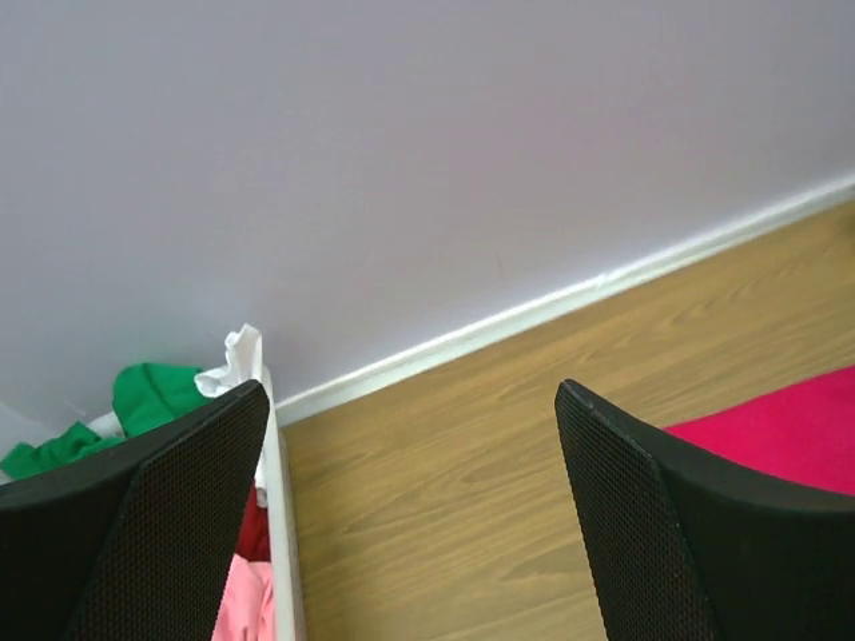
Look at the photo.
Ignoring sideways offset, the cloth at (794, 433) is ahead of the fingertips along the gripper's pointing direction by 12.3 centimetres.
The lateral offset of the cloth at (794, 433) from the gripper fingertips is 30.3 centimetres right.
